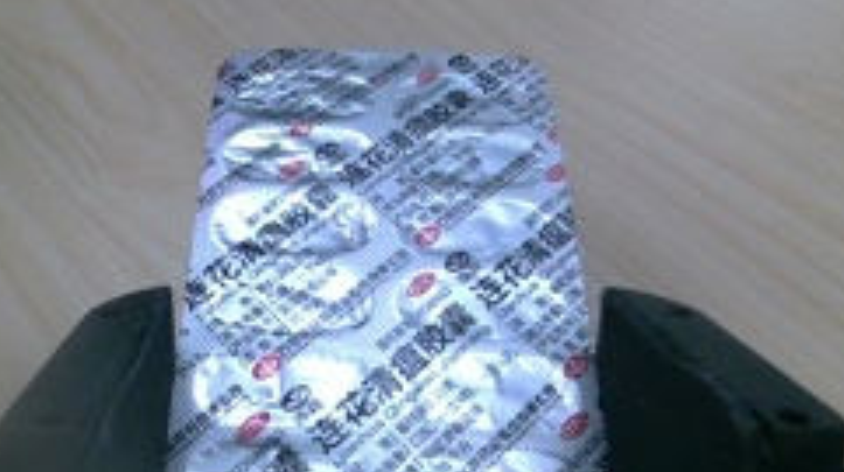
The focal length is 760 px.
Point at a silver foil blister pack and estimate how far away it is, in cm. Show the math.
Pixel: (390, 435)
Opposite edges: (187, 297), (586, 310)
Size in the image = √((586 − 187)² + (310 − 297)²) = 399 px
Physical size ≈ 4.9 cm
Depth = focal length × physical size ÷ size in the image = 760 × 4.9 ÷ 399 = 9.3 cm
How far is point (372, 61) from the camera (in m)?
0.114
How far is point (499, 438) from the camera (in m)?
0.086
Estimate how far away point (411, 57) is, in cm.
11.5
